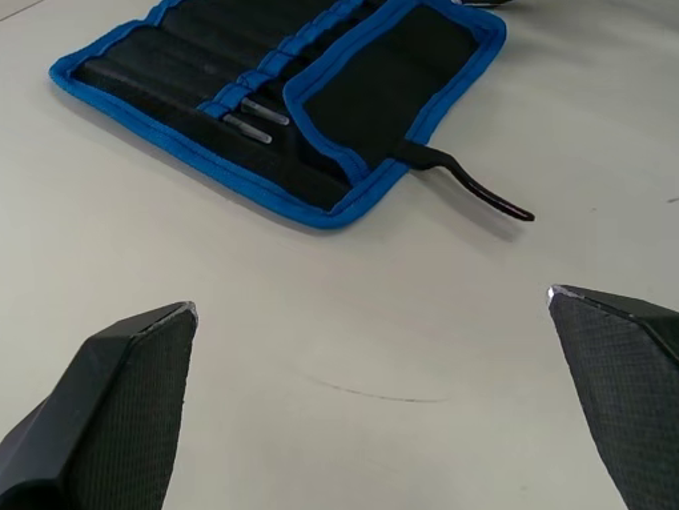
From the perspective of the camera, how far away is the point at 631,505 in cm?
7.8

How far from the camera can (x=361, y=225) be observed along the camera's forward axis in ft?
0.719

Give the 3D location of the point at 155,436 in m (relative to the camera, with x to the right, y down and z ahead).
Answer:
(-0.028, 0.027, 0.077)

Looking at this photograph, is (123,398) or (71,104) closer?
(123,398)

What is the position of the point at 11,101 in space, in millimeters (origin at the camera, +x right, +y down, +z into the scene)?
(-151, -71, 234)

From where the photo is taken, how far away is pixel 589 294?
0.095 m

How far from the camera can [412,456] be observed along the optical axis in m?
0.161

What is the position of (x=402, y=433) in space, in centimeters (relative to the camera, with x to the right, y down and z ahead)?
(2.0, 5.7, 16.6)

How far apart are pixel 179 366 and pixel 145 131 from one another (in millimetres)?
168

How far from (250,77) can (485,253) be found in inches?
5.59

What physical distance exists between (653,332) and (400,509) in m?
0.102

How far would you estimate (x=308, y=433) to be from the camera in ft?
0.523

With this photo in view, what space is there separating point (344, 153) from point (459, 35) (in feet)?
0.423

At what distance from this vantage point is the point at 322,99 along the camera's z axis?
0.254m

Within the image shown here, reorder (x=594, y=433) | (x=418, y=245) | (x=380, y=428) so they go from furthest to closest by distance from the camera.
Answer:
(x=418, y=245) → (x=380, y=428) → (x=594, y=433)

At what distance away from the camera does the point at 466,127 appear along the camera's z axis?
0.272m

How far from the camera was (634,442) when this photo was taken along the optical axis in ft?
0.251

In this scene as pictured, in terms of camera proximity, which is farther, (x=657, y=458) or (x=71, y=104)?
(x=71, y=104)

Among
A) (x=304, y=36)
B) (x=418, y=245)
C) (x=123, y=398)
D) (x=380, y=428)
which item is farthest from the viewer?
(x=304, y=36)

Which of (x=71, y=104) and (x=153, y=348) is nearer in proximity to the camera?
(x=153, y=348)

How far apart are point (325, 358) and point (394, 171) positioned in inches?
3.91

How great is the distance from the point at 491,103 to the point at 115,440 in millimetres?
273

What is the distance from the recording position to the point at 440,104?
0.890 ft
